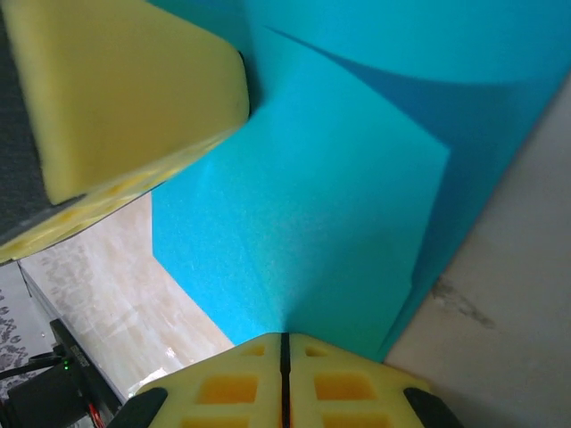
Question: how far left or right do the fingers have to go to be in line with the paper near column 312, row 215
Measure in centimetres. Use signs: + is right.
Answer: 0.5

